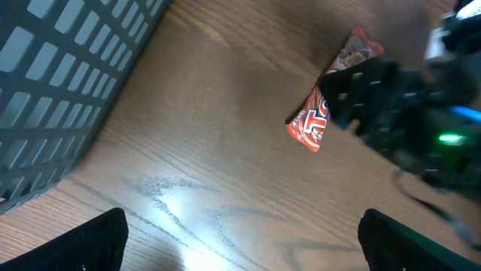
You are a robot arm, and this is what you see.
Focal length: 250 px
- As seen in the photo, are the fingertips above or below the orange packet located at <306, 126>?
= below
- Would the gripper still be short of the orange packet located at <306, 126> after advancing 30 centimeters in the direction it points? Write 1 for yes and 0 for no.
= 0
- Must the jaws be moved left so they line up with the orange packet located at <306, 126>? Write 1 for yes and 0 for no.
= 0
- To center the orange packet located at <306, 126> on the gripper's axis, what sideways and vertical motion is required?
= 8.4 centimeters to the right and 5.8 centimeters down
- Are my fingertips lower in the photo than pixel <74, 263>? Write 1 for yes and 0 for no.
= 0
